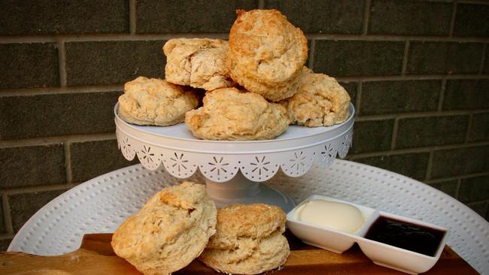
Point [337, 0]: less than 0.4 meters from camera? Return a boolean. false
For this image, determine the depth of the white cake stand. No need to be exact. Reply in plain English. About 0.62 meters.
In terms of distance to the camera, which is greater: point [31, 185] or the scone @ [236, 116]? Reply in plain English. Point [31, 185] sits farther back.
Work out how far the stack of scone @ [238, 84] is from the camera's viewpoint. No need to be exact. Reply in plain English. That's 0.67 meters.
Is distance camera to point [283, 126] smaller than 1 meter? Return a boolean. true
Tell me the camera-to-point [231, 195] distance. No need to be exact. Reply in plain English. It's 0.73 meters away.
